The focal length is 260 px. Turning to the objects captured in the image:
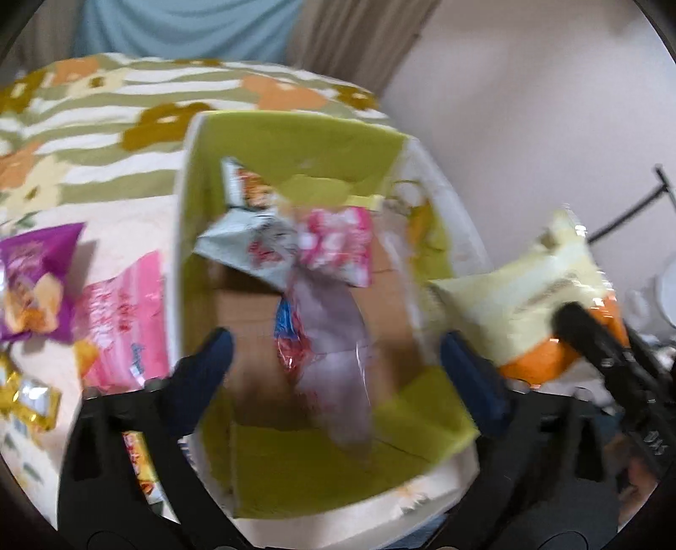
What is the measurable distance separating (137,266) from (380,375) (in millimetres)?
262

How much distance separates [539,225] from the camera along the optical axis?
0.580 m

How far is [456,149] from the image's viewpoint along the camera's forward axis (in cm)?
83.3

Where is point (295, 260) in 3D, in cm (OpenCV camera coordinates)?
(-4.1, 0.1, 24.3)

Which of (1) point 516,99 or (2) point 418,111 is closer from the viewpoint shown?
(1) point 516,99

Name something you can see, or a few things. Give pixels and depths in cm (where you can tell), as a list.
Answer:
- pink packet (126, 314): 14.9 cm
- purple bag (39, 284)

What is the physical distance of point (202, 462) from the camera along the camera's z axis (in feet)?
0.267

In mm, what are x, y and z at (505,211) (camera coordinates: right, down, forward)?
(515, -149, 683)

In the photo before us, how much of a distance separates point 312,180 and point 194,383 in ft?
0.898

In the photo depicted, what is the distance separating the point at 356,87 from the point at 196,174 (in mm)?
1168

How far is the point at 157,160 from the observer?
46.3cm

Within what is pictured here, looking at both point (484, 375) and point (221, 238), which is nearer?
point (484, 375)

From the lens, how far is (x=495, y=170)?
699mm

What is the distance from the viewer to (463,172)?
82.0cm

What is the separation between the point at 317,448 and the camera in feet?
0.560

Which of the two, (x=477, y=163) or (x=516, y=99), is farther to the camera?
(x=477, y=163)

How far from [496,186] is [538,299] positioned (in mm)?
780

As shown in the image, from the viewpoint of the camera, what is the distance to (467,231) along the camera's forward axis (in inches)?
9.18
